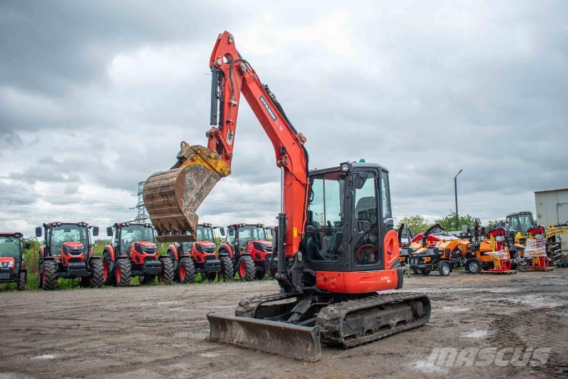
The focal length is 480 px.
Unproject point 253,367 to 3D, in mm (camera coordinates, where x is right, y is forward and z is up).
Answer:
(-371, 5773, -2145)

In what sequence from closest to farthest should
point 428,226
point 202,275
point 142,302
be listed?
point 142,302 → point 202,275 → point 428,226

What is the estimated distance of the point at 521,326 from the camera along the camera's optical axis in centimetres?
803

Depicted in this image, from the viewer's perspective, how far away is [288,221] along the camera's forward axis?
7.65 m

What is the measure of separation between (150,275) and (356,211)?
13.9 m

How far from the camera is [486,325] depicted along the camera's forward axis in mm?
8195

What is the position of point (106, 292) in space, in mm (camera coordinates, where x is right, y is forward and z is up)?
(-5879, 15875, -3395)

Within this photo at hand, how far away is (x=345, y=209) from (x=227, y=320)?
242cm

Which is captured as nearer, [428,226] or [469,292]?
[469,292]

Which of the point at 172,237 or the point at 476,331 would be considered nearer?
the point at 172,237

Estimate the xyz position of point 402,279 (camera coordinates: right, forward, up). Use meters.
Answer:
(2.02, 8.18, -1.53)

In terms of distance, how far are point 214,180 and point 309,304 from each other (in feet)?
8.28

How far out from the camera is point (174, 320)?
934 centimetres

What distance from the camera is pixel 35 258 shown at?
25.3 metres

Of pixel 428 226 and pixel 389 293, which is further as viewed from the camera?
pixel 428 226

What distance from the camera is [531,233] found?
22.6 metres

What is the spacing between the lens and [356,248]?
24.2 feet

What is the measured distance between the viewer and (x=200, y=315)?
991cm

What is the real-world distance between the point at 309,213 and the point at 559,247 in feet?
71.9

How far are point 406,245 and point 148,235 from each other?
12.8 m

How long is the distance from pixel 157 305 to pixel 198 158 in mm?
6704

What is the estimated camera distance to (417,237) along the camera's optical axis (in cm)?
2520

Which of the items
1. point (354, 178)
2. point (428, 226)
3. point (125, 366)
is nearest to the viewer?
point (125, 366)
